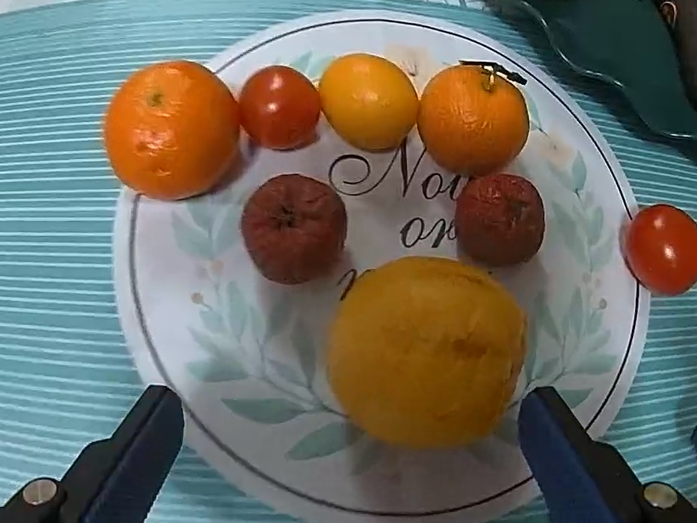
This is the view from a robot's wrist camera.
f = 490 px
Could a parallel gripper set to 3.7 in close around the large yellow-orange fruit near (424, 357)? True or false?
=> true
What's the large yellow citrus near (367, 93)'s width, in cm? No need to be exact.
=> 4 cm, roughly.
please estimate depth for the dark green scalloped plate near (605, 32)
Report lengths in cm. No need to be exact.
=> 21 cm from the camera.
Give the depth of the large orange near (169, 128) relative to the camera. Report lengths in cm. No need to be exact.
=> About 13 cm from the camera.
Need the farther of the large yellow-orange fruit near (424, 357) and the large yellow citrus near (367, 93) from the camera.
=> Probably the large yellow citrus.
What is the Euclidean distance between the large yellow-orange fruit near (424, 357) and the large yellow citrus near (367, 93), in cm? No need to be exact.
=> Around 9 cm.
